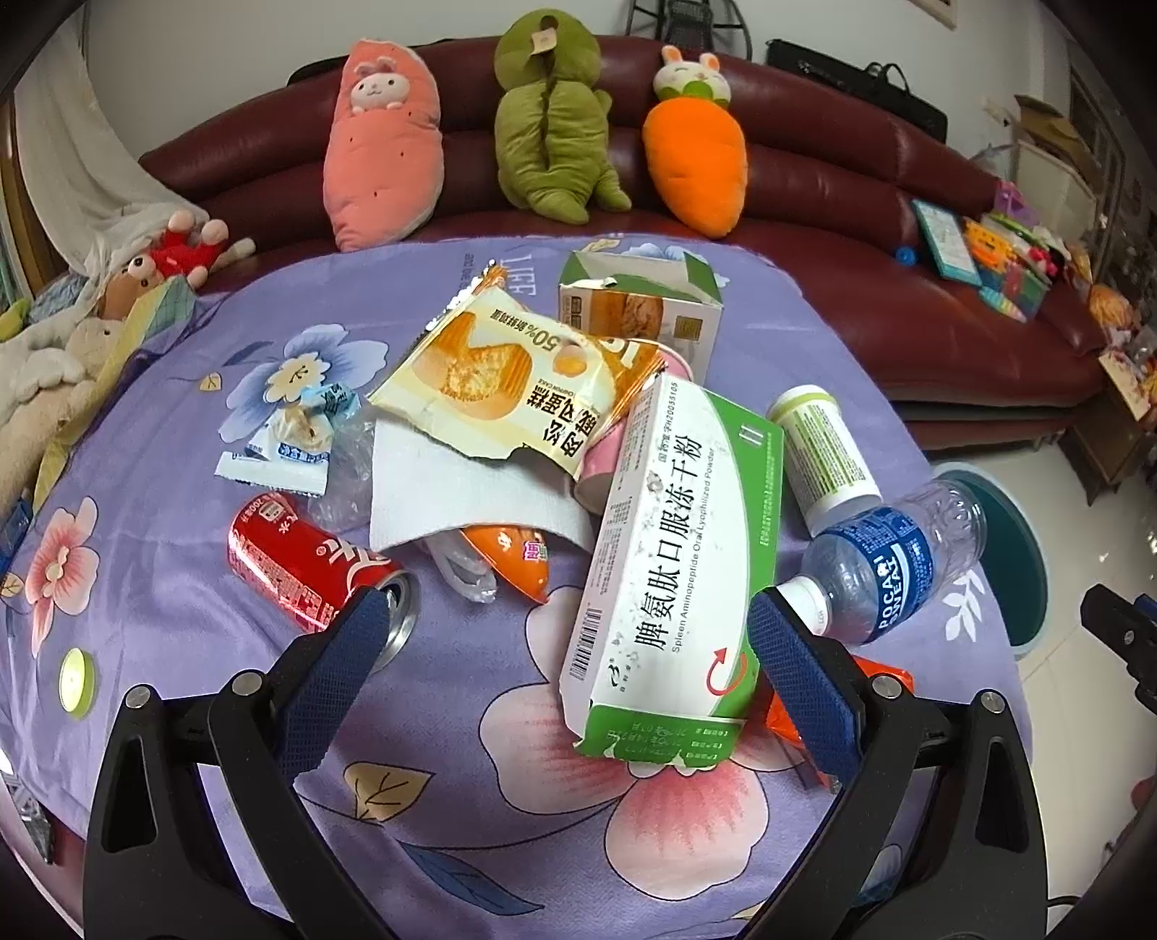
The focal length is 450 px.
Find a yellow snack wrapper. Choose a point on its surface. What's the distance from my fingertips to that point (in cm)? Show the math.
Where the fingertips would meet: pixel (564, 587), depth ≈ 13.1 cm
Yellow snack wrapper: pixel (500, 377), depth ≈ 21.2 cm
Ahead = object depth - fingertip depth = 21.2 - 13.1 = 8.1 cm
Right of the fingertips ≈ -3.2 cm
Down from the fingertips ≈ -8.1 cm
Total distance = √(ahead² + right² + down²) = √(8.1² + (-3.2)² + (-8.1)²) = 11.9 cm
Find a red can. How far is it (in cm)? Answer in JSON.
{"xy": [307, 569], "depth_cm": 16.2}
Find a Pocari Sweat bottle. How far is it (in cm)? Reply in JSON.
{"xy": [877, 566], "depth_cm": 15.8}
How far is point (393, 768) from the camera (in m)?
0.154
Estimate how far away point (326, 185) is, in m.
0.661
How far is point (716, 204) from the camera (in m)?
0.757
